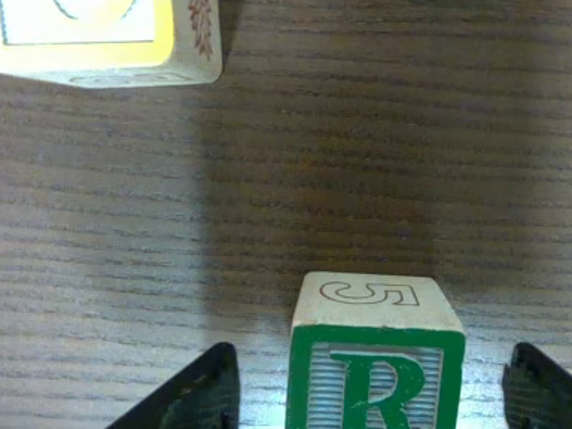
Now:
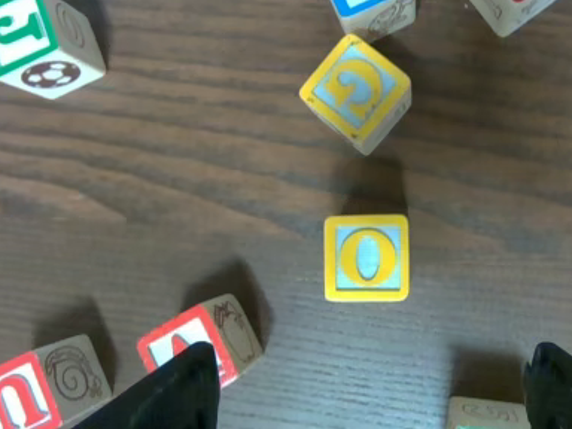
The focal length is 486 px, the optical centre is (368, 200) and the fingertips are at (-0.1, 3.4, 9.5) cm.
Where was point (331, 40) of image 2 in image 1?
out of view
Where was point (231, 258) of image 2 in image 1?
out of view
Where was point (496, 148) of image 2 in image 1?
out of view
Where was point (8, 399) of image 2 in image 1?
out of view
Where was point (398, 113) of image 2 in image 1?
out of view
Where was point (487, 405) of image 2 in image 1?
[366, 282]
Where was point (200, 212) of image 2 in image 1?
out of view
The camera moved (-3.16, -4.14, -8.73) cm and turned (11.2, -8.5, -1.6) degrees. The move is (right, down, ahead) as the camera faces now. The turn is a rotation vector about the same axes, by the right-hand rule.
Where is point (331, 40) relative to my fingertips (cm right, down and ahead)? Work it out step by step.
Match in image 1: out of view, so can't triangulate
Depth ≈ 20.6 cm
Right of the camera = (x − centre x) × depth ÷ focal length = (331 − 368) × 20.6 ÷ 486 = -1.6 cm
Down from the camera = (y − centre y) × depth ÷ focal length = (40 − 200) × 20.6 ÷ 486 = -6.8 cm
From the fingertips = (right, down, depth) − fingertips = (-1.6, -6.8, 20.6) − (-0.1, 3.4, 9.5) = (-1.5, -10.2, 11.1) cm
Would closing now pinch that exact spot? no
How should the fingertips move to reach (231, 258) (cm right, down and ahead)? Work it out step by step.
Match in image 1: out of view, so can't triangulate
Depth ≈ 20.4 cm
Right of the camera = (x − centre x) × depth ÷ focal length = (231 − 368) × 20.4 ÷ 486 = -5.8 cm
Down from the camera = (y − centre y) × depth ÷ focal length = (258 − 200) × 20.4 ÷ 486 = 2.4 cm
From the fingertips = (right, down, depth) − fingertips = (-5.8, 2.4, 20.4) − (-0.1, 3.4, 9.5) = (-5.7, -1.0, 10.9) cm
Would closing now pinch that exact spot? no
